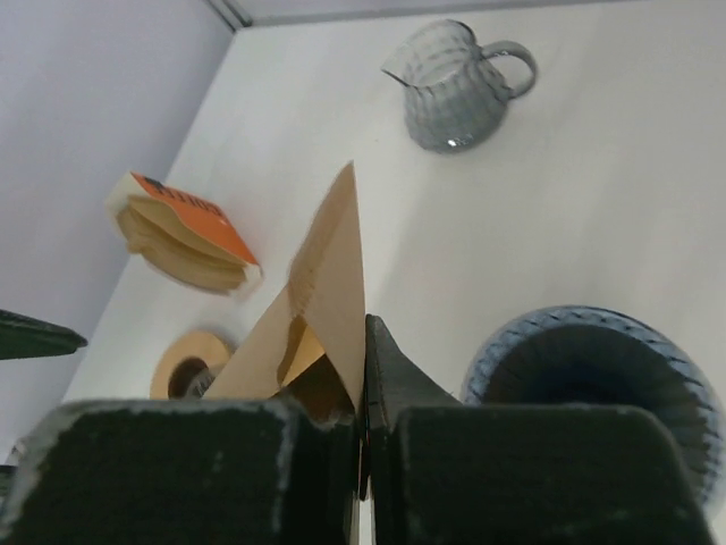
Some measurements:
the pitcher seen at (454,85) how wide 119mm.
What is the distance between the camera and the pitcher seen at (454,85)? 394mm.
Please tell me the depth of the pack seen at (183,233) as seen from the camera. 494mm.
